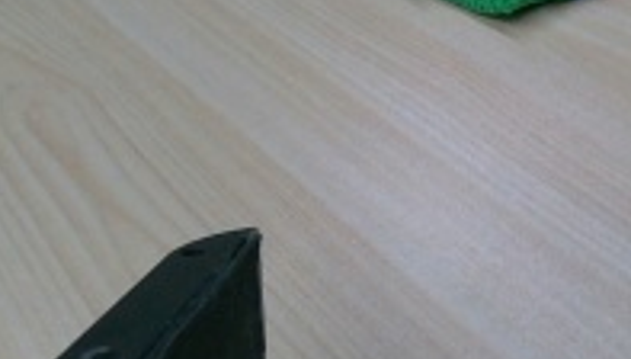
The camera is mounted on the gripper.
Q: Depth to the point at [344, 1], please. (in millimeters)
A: 217mm.
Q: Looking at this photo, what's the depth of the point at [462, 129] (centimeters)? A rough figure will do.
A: Approximately 17cm.
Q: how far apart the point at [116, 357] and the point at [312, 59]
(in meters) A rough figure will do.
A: About 0.15m.
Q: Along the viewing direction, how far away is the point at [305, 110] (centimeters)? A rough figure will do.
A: Its depth is about 19cm.
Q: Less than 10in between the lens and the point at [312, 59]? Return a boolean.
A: true
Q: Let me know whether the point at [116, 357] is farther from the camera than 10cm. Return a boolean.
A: false
